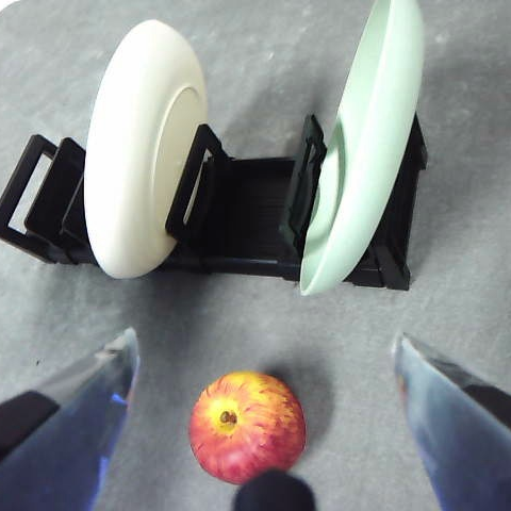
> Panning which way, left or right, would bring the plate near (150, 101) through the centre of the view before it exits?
Left.
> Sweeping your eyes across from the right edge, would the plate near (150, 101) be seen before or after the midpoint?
After.
